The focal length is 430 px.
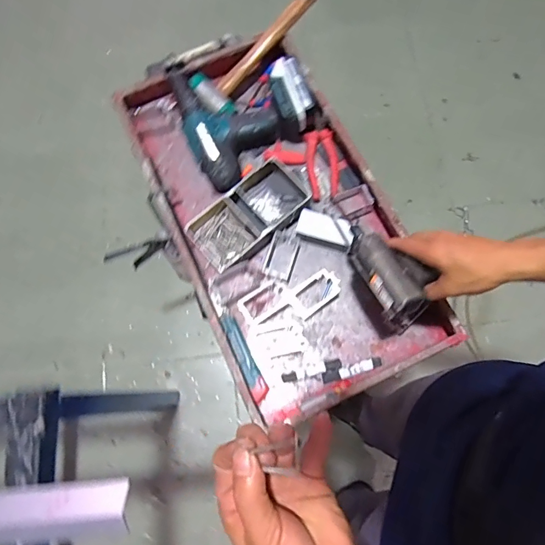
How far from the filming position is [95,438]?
1.255 meters

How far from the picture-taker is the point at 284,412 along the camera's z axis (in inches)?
27.01

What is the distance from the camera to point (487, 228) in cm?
145.9

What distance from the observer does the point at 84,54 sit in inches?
62.85

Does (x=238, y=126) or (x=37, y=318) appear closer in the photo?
(x=238, y=126)

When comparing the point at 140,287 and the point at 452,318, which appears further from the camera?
the point at 140,287

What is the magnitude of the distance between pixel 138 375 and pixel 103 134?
0.823m

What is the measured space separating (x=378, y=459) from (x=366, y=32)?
5.380 ft

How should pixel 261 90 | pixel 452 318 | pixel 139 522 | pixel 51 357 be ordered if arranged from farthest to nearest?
1. pixel 51 357
2. pixel 139 522
3. pixel 261 90
4. pixel 452 318

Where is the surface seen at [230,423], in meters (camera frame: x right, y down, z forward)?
(-0.126, 0.451, 1.281)

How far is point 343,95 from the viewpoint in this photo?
1531 mm

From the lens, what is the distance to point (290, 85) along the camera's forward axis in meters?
0.729

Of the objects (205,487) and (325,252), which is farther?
(205,487)

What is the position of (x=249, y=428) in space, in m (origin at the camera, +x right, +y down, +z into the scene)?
(-0.017, 0.119, 0.326)

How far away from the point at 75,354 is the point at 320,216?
101.8 cm

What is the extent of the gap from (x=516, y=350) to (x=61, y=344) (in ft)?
4.971

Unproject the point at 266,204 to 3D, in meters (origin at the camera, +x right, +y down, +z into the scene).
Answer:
(-0.012, -0.123, 0.767)

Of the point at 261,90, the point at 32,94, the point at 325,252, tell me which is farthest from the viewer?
the point at 32,94

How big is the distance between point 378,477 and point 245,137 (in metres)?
1.038

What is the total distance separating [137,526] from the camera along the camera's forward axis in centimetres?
121.7

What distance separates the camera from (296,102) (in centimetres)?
72.8

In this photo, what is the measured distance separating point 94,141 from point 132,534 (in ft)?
4.122

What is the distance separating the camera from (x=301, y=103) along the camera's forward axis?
2.377 feet
